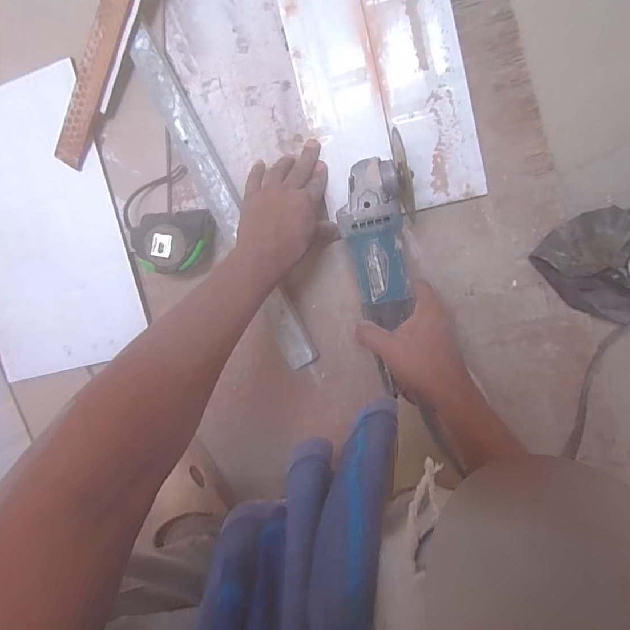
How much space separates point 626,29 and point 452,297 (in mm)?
346

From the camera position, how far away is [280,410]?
1.978 ft

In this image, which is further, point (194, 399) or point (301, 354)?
point (301, 354)

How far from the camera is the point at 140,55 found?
456 mm

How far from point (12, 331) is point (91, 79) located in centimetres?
37.7

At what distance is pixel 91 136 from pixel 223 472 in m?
0.480

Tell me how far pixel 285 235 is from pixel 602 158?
0.366 m

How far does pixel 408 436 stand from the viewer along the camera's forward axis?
1.561ft

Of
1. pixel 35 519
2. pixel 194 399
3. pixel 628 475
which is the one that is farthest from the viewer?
pixel 628 475

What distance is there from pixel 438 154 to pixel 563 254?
0.172 m

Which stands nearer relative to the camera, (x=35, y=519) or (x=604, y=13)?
(x=35, y=519)

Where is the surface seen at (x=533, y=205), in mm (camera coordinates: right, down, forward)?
(248, -127, 441)

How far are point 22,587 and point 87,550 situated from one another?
1.19 inches

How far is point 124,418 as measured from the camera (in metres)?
0.271

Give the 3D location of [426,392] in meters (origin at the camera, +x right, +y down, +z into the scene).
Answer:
(0.101, 0.064, 0.378)

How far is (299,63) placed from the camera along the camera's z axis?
0.436 metres

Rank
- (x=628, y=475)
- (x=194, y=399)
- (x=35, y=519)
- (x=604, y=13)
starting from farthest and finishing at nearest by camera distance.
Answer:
(x=628, y=475), (x=604, y=13), (x=194, y=399), (x=35, y=519)

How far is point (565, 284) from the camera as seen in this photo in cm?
44.4

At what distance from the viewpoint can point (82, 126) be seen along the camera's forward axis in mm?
489

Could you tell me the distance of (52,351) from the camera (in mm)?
596

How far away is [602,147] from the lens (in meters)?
0.428

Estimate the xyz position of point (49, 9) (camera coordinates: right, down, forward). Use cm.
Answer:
(-34.5, -39.9, 47.8)
